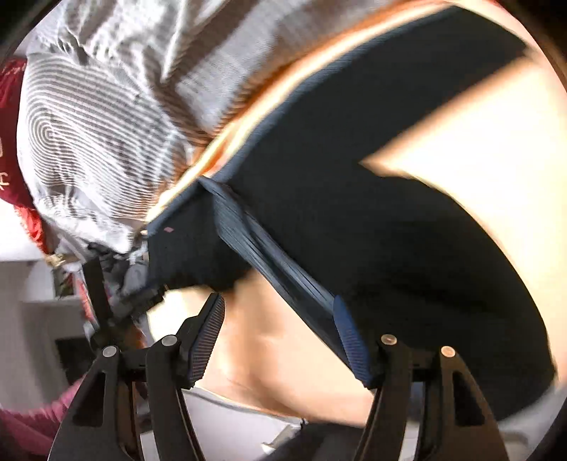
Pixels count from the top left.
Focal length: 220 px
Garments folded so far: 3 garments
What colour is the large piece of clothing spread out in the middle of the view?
Black
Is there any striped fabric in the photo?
Yes, there is striped fabric at the upper left.
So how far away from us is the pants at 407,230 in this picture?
15 centimeters from the camera.
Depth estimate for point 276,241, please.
That's 21 centimeters.
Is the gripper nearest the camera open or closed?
The gripper is open.
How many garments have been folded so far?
3 garments have been folded so far.
